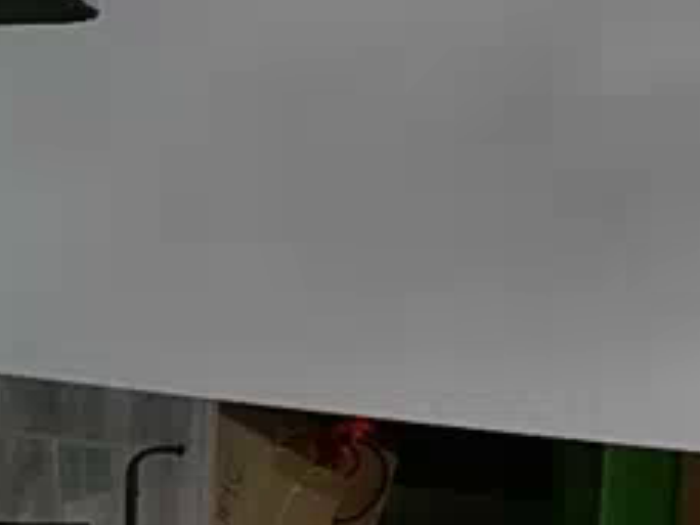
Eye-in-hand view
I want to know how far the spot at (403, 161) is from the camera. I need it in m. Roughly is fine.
0.45 meters or so.

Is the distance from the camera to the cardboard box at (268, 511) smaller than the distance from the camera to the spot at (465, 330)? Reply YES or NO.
NO

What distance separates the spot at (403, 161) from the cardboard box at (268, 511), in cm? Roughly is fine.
Looks like 53 centimeters.

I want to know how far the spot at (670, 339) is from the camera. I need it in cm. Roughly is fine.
Its depth is about 40 centimeters.

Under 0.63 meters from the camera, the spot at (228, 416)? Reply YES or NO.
NO

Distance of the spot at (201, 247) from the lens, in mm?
Somewhere near 487 millimeters.

